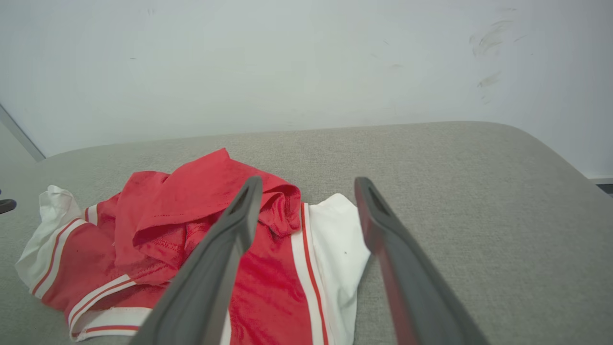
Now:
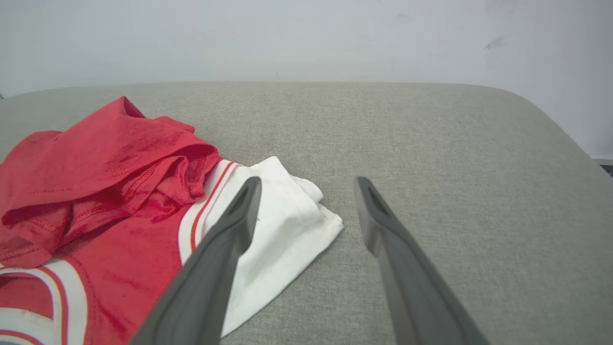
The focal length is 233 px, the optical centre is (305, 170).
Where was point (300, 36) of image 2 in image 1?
[308, 89]
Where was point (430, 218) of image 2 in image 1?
[438, 251]
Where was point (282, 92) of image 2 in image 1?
[296, 141]
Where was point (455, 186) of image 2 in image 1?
[459, 219]
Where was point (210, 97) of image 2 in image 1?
[234, 150]
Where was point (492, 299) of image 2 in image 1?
[501, 324]
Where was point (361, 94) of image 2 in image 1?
[366, 138]
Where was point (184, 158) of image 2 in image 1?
moved
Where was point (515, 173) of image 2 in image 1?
[514, 203]
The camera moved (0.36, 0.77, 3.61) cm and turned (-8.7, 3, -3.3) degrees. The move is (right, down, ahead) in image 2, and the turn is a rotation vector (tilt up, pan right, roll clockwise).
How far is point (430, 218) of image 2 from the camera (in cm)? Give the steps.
Same point in image 1: (438, 251)
Lens distortion: small
With the camera's turn undone = (438, 251) rotated by (8.7, -3, 3.3) degrees = (414, 218)
Parallax in x = 414 - 430 = -16 px
Pixels from centre = 414 - 305 = 109 px
Depth = (focal length * move right - pixels from centre * move ahead) / parallax = (233 * 0.36 - 109 * 3.61) / (-16) = (83.88 - 393.49) / (-16) = -309.61 / (-16) = 19.4 cm
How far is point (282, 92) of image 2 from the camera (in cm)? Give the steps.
Same point in image 1: (296, 141)
Lens distortion: small
With the camera's turn undone = (296, 141) rotated by (8.7, -3, 3.3) degrees = (286, 103)
Parallax in y = 103 - 92 = 11 px
Pixels from centre = 103 - 170 = -67 px
Depth = (focal length * move down - pixels from centre * move ahead) / parallax = (233 * 0.77 - (-67) * 3.61) / 11 = (179.41 - (-241.87)) / 11 = 421.28 / 11 = 38.3 cm
